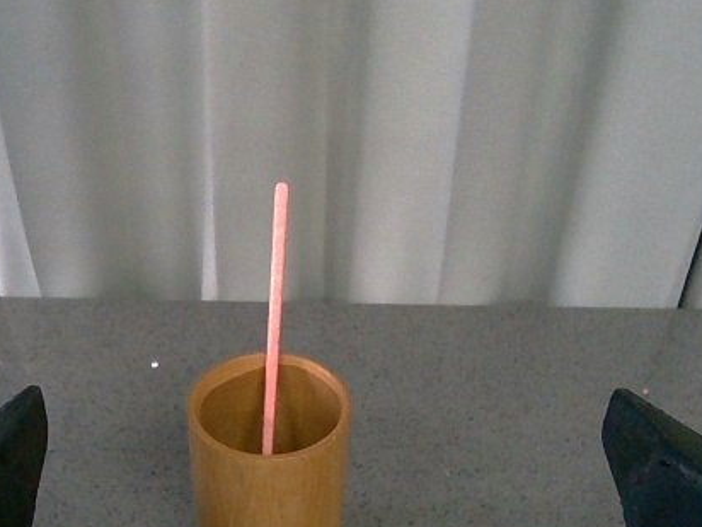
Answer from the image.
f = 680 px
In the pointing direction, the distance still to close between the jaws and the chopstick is 22.3 centimetres.
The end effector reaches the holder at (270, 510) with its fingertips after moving 0.2 centimetres left, 19.3 centimetres down and 13.9 centimetres forward.
